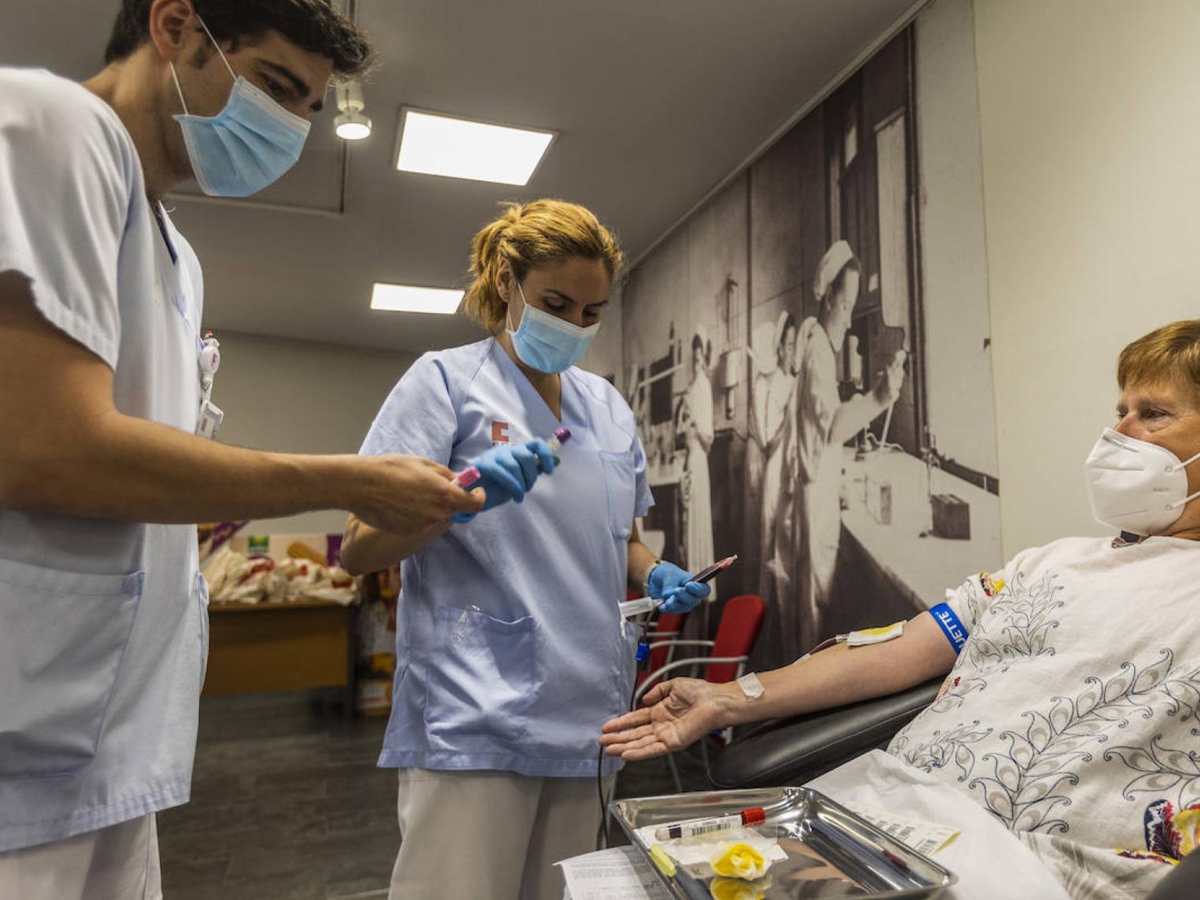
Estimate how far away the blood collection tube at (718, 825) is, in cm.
98.2
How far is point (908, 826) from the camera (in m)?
0.965
